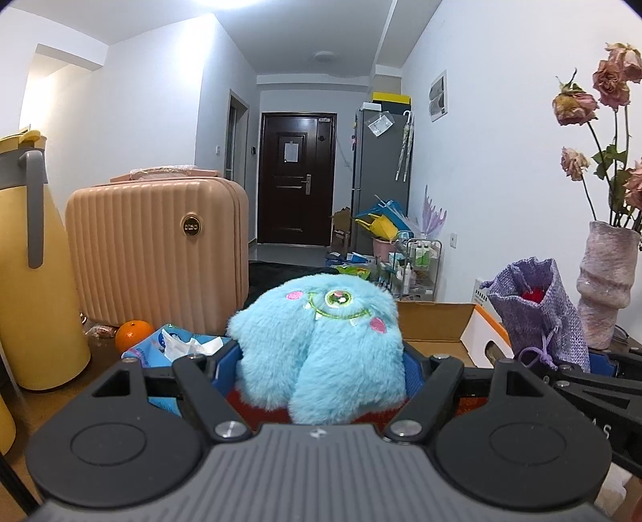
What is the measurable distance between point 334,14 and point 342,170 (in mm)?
2505

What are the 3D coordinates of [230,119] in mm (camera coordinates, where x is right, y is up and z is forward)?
(-1115, 1841, 3293)

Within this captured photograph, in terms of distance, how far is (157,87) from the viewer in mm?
2130

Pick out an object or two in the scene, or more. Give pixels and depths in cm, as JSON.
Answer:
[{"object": "table", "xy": [100, 357], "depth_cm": 32.8}, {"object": "hallway door", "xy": [296, 178], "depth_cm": 447.6}, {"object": "box", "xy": [437, 325], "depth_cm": 44.2}, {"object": "blue plush", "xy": [321, 341], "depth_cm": 12.4}]

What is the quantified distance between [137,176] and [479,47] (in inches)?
67.77

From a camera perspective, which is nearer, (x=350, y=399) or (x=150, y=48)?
(x=350, y=399)

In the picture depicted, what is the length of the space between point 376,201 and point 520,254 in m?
1.922

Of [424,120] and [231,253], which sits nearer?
[231,253]

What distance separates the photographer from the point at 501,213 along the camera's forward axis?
1.149m

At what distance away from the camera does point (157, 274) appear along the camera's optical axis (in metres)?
0.370

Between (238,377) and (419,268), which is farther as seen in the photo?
(419,268)

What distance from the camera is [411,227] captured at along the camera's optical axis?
219.8cm

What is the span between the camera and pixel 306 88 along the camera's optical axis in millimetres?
3989

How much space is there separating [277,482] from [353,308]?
9.6 cm

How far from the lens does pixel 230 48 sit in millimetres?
2574

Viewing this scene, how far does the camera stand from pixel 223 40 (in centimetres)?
236.1

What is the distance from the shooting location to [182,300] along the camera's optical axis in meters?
0.380

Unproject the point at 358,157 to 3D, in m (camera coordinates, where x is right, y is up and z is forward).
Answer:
(0.371, 1.064, 2.733)
